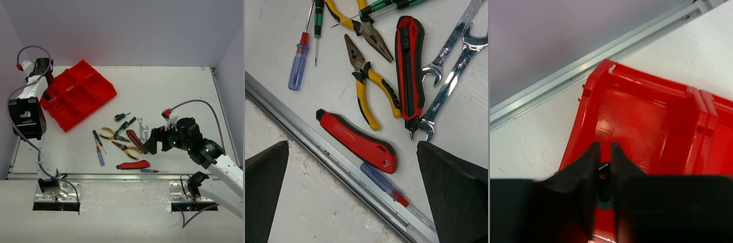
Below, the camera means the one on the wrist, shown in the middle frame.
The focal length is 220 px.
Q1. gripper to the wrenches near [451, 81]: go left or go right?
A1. Right.

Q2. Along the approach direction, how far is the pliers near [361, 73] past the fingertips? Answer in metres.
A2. 0.179 m.

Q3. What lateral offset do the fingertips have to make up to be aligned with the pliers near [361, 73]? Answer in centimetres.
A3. 1.5 cm to the right.

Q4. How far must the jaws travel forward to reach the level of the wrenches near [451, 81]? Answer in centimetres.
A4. 13.3 cm.

